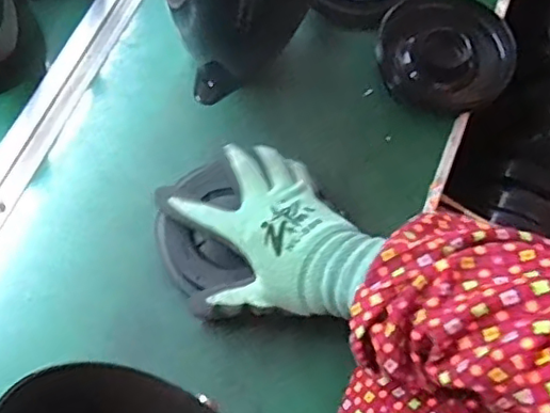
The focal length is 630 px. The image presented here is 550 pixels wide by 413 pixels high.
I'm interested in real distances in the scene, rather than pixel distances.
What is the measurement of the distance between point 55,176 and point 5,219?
0.189ft

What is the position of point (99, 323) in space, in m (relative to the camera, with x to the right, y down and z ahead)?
(-0.146, 0.097, 0.518)

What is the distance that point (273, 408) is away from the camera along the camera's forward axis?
51.2cm

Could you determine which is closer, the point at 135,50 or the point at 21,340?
the point at 21,340

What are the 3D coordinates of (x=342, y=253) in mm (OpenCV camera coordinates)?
(45, 32, 454)

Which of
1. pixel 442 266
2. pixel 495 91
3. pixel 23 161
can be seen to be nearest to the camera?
pixel 442 266

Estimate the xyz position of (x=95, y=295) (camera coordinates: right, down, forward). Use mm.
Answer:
(-152, 74, 525)

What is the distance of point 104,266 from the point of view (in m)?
0.53

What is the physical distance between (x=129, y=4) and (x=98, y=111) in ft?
0.38

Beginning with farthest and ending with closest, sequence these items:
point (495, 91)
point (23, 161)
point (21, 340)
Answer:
point (495, 91), point (23, 161), point (21, 340)

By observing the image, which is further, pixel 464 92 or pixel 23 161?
pixel 464 92

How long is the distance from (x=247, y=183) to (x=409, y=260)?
15.1 cm

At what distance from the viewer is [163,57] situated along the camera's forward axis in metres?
0.60

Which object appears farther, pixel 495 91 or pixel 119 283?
pixel 495 91

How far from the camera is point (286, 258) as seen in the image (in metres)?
0.46

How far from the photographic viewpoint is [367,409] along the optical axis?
17.91 inches

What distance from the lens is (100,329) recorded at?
516 millimetres

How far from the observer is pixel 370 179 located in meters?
0.59

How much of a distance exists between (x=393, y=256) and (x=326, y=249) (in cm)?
6.3

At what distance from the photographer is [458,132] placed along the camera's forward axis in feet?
1.97

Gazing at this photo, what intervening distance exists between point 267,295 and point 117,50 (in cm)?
28.9

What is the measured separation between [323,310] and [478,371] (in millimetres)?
130

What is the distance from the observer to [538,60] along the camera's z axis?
731mm
